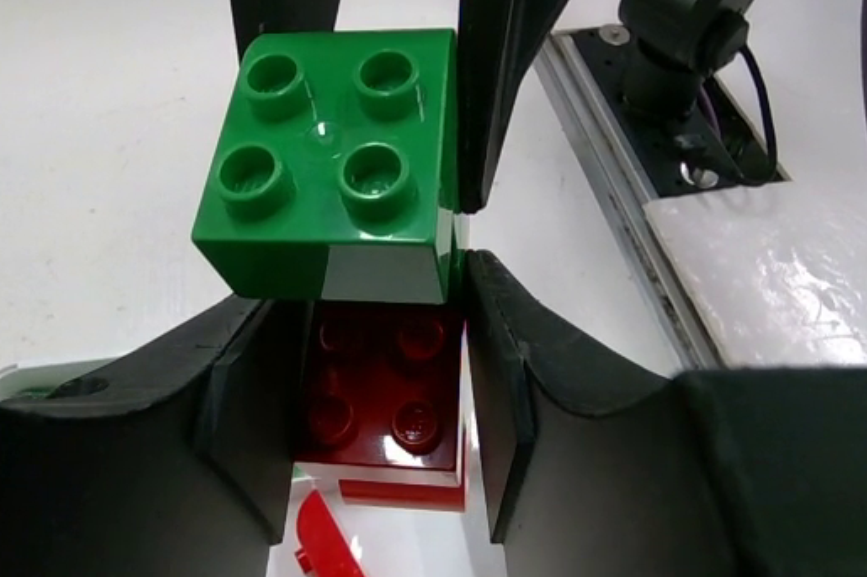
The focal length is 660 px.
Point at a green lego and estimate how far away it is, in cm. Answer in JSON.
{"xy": [330, 174], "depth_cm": 8.9}
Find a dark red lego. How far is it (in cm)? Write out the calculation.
Location: (381, 404)
Endpoints: (306, 383), (458, 390)
Size in the image = sqrt((458 - 306)^2 + (390 - 383)^2) = 152 px
True size ≈ 2.8 cm
Depth = focal length * true size / size in the image = 660 * 2.8 / 152 = 12.2 cm
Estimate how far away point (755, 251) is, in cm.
48.3
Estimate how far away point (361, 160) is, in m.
0.085
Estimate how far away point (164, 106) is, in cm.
54.4
